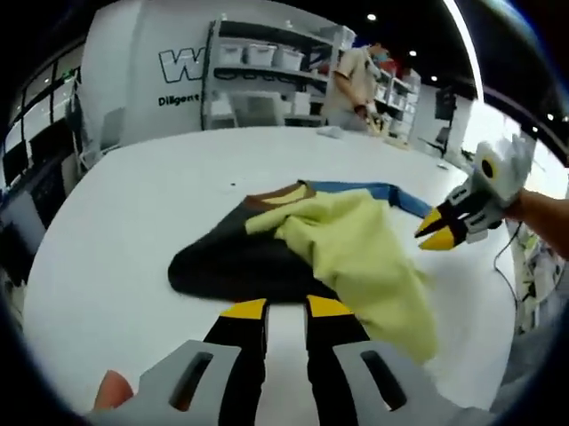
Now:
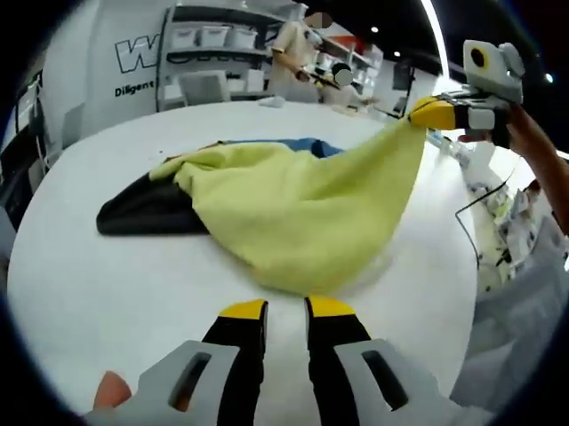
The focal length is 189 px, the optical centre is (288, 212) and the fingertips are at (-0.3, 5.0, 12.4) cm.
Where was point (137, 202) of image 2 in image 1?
[226, 258]
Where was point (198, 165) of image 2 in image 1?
[302, 219]
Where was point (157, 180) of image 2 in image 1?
[255, 234]
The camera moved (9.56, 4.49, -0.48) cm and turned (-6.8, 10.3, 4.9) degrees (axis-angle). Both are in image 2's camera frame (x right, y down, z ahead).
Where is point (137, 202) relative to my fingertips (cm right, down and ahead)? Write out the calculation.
Same point in image 1: (226, 258)
Lens distortion: too large to triangulate
Depth ≈ 17.0 cm
Right of the camera ≈ -17.9 cm
Down from the camera ≈ -1.1 cm
Offset = (right, down, depth) − fingertips = (-17.9, -1.1, 17.0) − (-0.3, 5.0, 12.4) = (-17.6, -6.1, 4.6) cm
Between the fingers? no
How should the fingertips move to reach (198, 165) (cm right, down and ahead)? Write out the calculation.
Same point in image 1: (302, 219)
Lens distortion: too large to triangulate
Depth ≈ 22.8 cm
Right of the camera ≈ -12.1 cm
Down from the camera ≈ -6.3 cm
Offset = (right, down, depth) − fingertips = (-12.1, -6.3, 22.8) − (-0.3, 5.0, 12.4) = (-11.8, -11.3, 10.4) cm
Between the fingers? no
